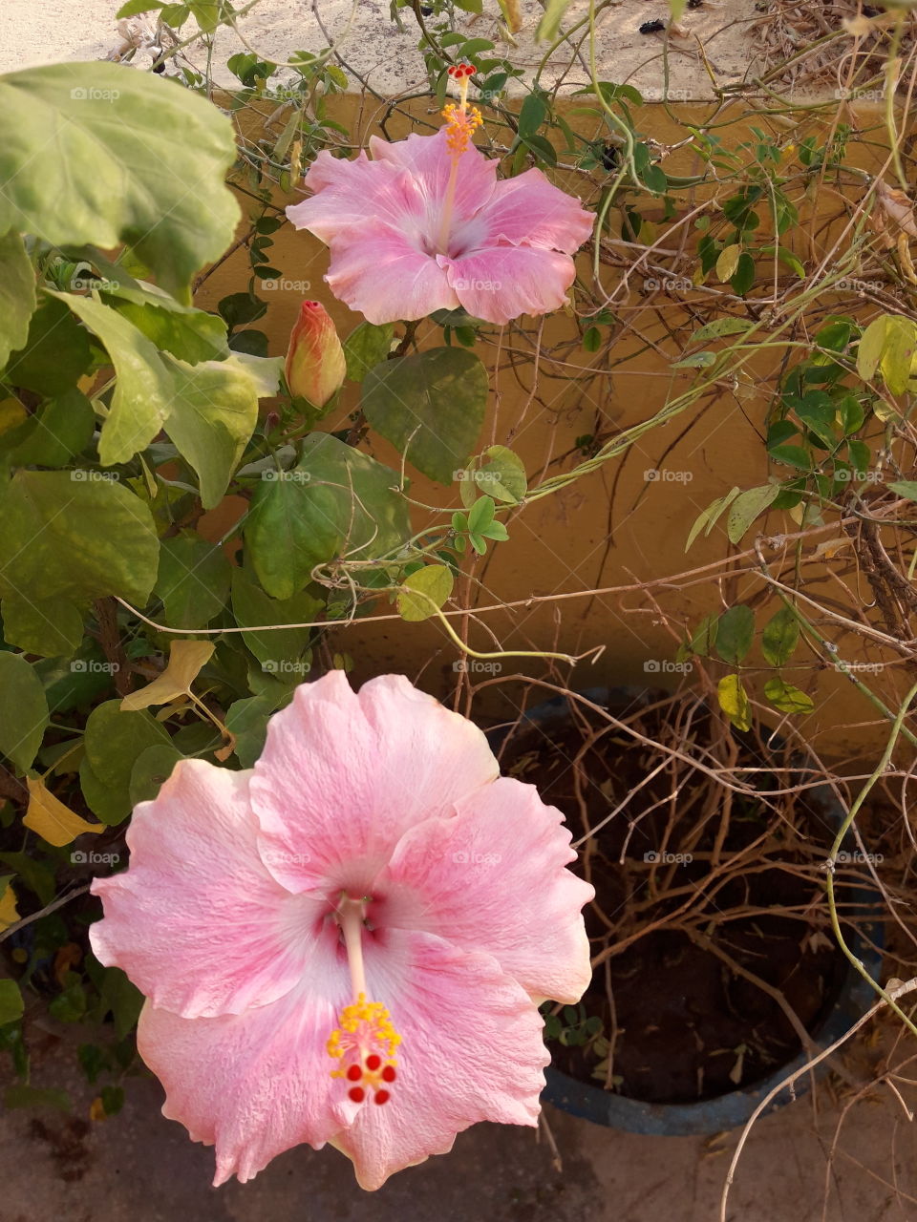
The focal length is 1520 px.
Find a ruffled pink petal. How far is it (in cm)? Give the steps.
Location: (445, 1055)
Endpoints: (376, 1187), (477, 952)
Apparent size = √((477 − 376)² + (1187 − 952)²) = 256 px
Real size ≈ 7.9 cm
Distance = focal length × real size / apparent size = 1520 × 7.9 / 256 = 46.9 cm
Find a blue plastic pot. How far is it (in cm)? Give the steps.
Location: (752, 1094)
Endpoints: (642, 690), (737, 1127)
Apparent size = √((737 − 642)² + (1127 − 690)²) = 447 px
Real size ≈ 22.1 cm
Distance = focal length × real size / apparent size = 1520 × 22.1 / 447 = 75.1 cm
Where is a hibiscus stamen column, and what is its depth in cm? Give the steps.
Location: (361, 1021)
Endpoints: (346, 895), (375, 1103)
Apparent size = √((375 − 346)² + (1103 − 895)²) = 210 px
Real size ≈ 6.2 cm
Distance = focal length × real size / apparent size = 1520 × 6.2 / 210 = 44.9 cm
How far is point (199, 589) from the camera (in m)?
0.56
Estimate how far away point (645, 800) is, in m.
0.84
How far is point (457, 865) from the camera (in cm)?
46.1
